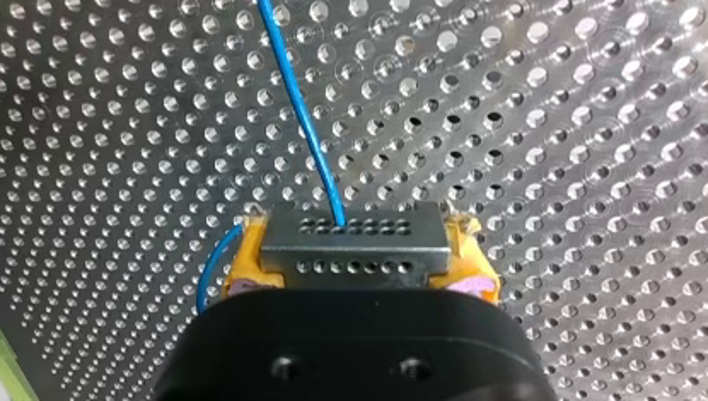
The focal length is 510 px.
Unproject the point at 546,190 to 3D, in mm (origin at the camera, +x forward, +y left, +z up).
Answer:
(263, -99, 5)

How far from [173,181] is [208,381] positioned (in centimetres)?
27.5

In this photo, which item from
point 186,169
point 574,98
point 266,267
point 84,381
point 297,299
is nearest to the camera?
point 297,299

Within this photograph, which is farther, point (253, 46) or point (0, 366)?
point (0, 366)

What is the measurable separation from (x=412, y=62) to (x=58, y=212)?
278mm

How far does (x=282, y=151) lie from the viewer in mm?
294

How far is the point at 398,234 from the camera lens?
12.1 cm

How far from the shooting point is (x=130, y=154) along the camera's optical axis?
1.072 ft

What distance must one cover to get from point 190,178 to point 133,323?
6.22 inches

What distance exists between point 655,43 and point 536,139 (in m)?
0.062

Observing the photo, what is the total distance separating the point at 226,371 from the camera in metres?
0.073

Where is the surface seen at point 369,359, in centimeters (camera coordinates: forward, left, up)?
(7.5, -0.2, -2.3)

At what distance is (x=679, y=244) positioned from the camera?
10.28 inches

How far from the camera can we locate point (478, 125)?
25.6 centimetres

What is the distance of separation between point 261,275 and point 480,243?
0.635ft

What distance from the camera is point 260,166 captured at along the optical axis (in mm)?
303

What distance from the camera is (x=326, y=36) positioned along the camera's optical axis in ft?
0.838

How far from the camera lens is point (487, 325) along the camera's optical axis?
0.082 metres

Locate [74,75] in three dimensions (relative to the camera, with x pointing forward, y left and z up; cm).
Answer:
(31.3, 16.8, 7.5)

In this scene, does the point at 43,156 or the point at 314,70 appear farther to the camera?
the point at 43,156

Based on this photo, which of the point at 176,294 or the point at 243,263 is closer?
the point at 243,263

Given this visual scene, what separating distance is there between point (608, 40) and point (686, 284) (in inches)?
5.51

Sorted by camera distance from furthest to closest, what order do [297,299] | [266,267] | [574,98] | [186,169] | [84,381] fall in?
[84,381] > [186,169] > [574,98] > [266,267] > [297,299]
